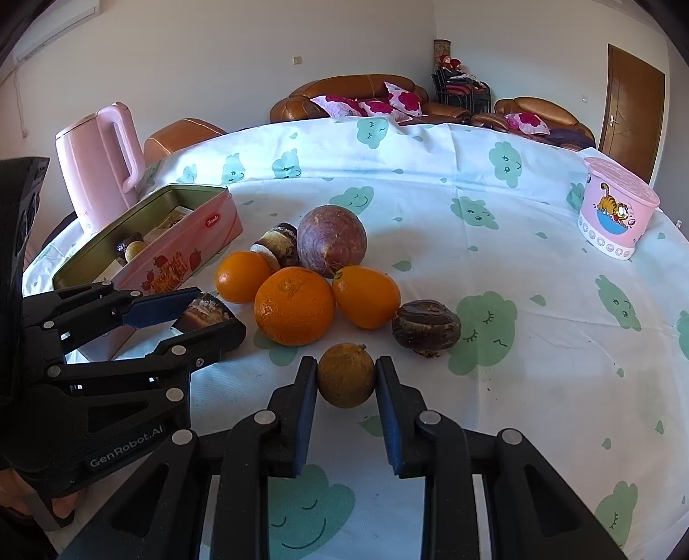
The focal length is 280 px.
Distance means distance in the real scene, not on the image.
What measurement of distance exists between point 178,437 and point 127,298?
108 millimetres

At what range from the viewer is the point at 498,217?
24.0 centimetres

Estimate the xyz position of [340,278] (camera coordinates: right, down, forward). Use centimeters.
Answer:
(-0.2, -0.1, 14.9)

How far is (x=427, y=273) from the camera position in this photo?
19.0cm

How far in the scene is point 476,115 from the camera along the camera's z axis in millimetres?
2516

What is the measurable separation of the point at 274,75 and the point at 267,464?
9.069ft

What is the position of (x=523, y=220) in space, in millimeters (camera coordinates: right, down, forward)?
(184, -63, 237)

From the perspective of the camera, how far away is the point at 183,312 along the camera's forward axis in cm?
14.1

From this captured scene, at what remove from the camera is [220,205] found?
0.740ft

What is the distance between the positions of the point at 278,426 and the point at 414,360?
91mm

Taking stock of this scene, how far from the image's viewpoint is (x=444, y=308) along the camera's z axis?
5.57 inches

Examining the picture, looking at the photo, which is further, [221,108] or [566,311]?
[221,108]

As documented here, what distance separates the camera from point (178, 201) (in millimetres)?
308

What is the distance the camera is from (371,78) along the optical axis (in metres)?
2.38

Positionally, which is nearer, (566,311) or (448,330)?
(448,330)

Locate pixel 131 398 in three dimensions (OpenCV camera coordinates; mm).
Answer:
(-74, 40, 68)

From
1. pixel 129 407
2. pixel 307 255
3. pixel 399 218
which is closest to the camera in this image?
pixel 129 407

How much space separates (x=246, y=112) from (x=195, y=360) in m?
2.55

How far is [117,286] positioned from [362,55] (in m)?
3.37

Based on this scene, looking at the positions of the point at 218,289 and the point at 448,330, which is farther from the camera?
the point at 218,289

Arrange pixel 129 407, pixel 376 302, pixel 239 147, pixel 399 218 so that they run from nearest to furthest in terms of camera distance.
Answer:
pixel 129 407
pixel 376 302
pixel 399 218
pixel 239 147

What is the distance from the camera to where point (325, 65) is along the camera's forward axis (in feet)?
7.16

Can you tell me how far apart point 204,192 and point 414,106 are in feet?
9.61
